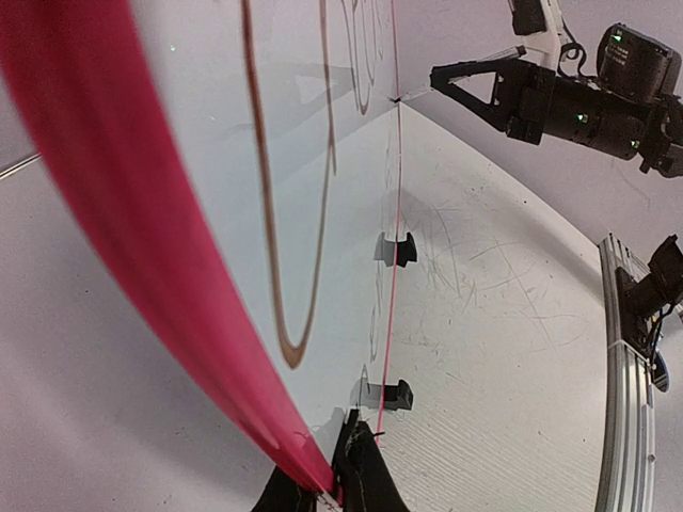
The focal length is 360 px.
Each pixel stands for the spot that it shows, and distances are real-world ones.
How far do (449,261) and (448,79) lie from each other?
0.674ft

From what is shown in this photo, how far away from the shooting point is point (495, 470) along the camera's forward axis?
253mm

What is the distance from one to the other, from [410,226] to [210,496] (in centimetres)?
34.6

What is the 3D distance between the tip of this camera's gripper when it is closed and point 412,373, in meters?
0.22

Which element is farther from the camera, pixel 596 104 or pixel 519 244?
pixel 519 244

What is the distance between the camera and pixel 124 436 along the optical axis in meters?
0.19

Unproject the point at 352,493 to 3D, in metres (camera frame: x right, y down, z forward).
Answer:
(0.004, 0.053, 0.066)

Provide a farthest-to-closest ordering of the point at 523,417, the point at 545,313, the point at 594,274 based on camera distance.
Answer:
the point at 594,274, the point at 545,313, the point at 523,417

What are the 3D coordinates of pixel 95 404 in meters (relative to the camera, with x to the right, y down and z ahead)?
(-0.160, 0.105, 0.194)

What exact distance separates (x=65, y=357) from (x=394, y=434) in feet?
0.83

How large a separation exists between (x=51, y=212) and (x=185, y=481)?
10.32 inches

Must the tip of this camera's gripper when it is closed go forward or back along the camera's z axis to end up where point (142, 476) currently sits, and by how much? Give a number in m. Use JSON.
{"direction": "forward", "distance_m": 0.084}

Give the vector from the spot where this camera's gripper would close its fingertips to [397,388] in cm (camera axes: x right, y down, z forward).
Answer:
(4.6, 4.8, 15.2)

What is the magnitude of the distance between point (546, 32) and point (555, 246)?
0.40m

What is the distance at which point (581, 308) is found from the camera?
446 mm

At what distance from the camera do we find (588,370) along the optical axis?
369mm

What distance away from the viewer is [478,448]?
0.867ft

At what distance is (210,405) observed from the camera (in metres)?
0.23

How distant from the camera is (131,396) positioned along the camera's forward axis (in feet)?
0.68

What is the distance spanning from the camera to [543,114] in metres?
0.25

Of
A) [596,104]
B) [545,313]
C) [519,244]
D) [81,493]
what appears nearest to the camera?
[81,493]

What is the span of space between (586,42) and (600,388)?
554 mm

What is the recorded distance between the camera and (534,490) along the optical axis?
0.809 ft

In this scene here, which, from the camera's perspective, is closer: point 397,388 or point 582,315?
point 397,388

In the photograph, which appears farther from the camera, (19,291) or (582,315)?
(582,315)

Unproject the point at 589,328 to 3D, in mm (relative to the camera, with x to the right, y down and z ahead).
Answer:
(371, 113, 426)

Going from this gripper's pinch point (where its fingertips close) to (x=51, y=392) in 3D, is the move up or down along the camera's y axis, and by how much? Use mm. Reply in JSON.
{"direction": "down", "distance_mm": 46}
